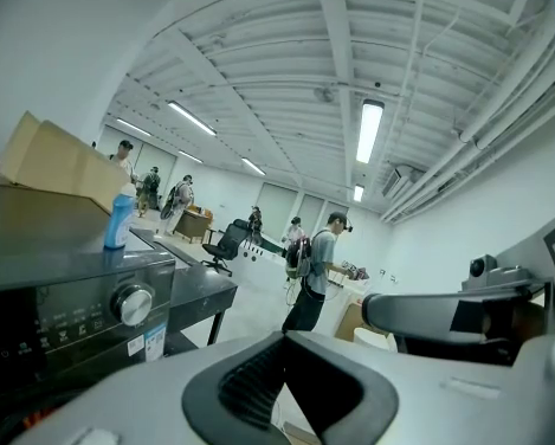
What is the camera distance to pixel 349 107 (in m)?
1.687

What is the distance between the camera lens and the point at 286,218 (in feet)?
16.403

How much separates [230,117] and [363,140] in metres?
2.543

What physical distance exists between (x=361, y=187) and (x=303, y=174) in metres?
1.755

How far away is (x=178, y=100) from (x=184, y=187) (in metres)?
1.899

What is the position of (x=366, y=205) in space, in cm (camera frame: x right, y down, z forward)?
(243.3, -51.6, 462.1)

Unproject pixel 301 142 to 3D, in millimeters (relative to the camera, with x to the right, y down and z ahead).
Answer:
(451, -1572, 3382)

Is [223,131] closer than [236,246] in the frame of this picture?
No

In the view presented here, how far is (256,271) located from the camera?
330.5cm

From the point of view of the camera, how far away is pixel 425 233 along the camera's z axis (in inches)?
97.06

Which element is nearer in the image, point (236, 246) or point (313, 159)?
point (236, 246)

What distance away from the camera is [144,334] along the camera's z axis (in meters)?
0.241

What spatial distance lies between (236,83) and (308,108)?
1.006 metres

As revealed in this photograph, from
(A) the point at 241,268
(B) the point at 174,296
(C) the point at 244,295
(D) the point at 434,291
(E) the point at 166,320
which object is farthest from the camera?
(A) the point at 241,268

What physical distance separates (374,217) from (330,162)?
6.734ft

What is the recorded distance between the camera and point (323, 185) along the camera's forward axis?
4.781 metres

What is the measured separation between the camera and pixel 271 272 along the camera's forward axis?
3.233 m

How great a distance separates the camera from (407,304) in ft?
0.266

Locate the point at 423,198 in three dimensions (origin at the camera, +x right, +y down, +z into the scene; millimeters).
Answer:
(2542, -498, 2621)

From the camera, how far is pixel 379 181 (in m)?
3.549

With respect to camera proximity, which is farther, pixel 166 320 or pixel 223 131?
pixel 223 131

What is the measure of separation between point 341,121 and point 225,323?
3014 millimetres

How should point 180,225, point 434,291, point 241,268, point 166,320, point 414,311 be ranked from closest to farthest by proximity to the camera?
1. point 414,311
2. point 166,320
3. point 434,291
4. point 241,268
5. point 180,225
